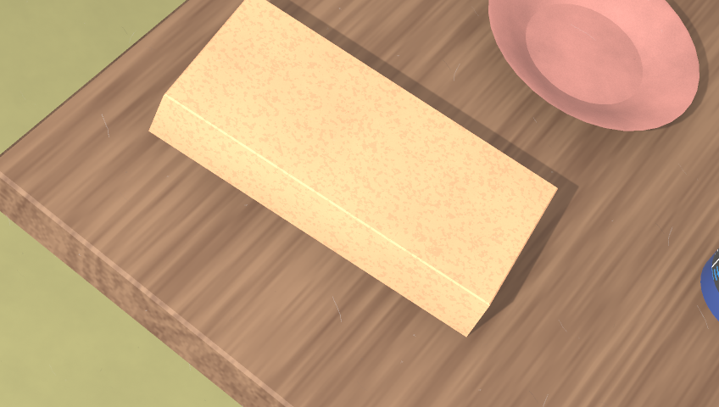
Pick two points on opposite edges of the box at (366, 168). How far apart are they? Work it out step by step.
Real size: about 21.7 cm
Opposite edges: (196, 58), (513, 263)
Size in pixels = sqrt((513 - 196)^2 + (263 - 58)^2) = 378 px
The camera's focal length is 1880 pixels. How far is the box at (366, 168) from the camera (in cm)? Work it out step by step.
Distance from the camera = focal length * real size / size in pixels = 1880 * 21.7 / 378 = 107.9 cm
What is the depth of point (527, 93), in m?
1.21
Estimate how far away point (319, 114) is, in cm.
108.6
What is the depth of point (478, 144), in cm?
111.5
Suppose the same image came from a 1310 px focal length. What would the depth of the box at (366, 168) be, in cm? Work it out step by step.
Distance from the camera = focal length * real size / size in pixels = 1310 * 21.7 / 378 = 75.2 cm
